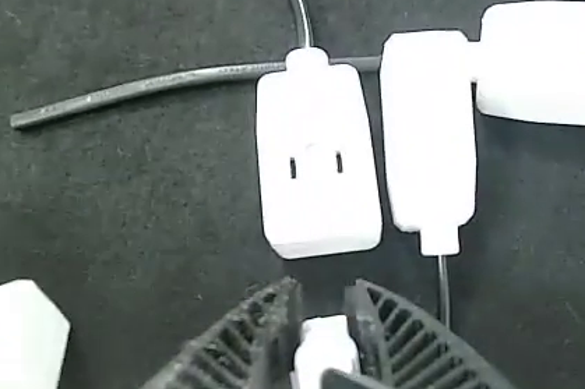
**Question:** Determine whether the white block at 427,142 is narrower than 3.5 cm. Write 1 for yes and 0 for no.
**Answer:** 1

**Question:** Say the depth of the white block at 427,142.
**Answer:** 15.6 cm

**Question:** What would the white block at 427,142 measure tip to tip?
**Answer:** 5.7 cm

